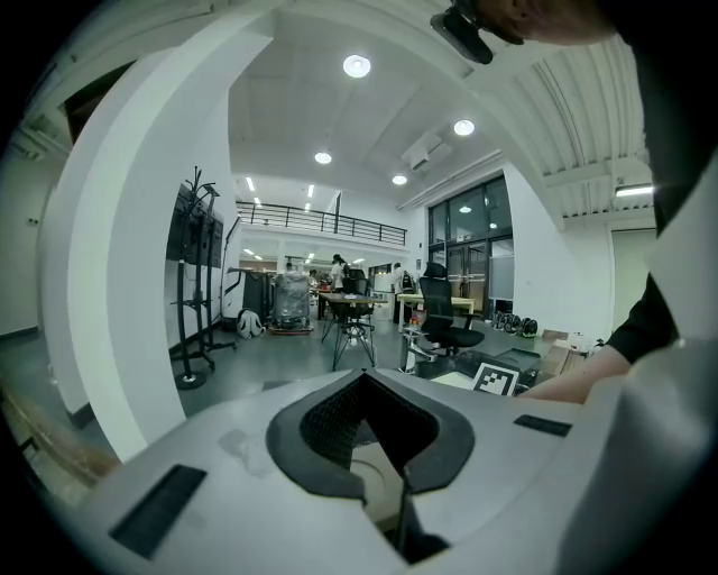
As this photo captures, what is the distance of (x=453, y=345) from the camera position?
1378mm

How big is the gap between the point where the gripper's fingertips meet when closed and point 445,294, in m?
2.045

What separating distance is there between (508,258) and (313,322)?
5.324 meters

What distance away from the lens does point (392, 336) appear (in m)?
3.042

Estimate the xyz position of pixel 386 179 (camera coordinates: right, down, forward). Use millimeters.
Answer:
(923, -4249, 5951)

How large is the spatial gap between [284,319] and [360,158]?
5.645m

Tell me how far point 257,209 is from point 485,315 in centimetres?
811.0

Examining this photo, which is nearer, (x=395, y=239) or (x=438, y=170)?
(x=438, y=170)

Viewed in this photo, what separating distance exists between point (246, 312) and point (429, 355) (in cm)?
261.2

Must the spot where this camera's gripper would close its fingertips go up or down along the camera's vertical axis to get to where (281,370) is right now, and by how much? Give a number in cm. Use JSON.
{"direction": "down", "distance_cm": 76.7}

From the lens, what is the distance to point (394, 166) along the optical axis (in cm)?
528.0

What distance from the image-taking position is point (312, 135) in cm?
398.4

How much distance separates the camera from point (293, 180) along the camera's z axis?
541.5 cm

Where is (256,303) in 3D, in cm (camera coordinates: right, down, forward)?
(-176.0, 26.6, 253.7)

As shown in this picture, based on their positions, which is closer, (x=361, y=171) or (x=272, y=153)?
(x=272, y=153)

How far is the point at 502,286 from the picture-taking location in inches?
156.73

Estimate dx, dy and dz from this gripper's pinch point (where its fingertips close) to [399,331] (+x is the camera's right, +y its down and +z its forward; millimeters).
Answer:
(712, 804, 3090)

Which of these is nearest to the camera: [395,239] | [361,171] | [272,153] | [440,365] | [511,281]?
[440,365]

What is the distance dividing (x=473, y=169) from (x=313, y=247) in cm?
598.0

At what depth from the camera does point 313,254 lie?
6.752 m

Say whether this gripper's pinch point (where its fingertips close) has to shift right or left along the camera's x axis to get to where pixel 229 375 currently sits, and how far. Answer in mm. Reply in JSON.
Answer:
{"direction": "left", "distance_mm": 1207}

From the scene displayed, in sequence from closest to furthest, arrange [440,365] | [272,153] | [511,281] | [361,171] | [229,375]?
[440,365] → [229,375] → [511,281] → [272,153] → [361,171]

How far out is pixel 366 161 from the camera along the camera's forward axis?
16.813ft

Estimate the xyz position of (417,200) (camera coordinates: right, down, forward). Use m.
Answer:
(2.222, -3.530, 6.252)

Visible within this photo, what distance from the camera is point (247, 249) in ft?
19.265

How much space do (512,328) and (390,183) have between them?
21.276 feet
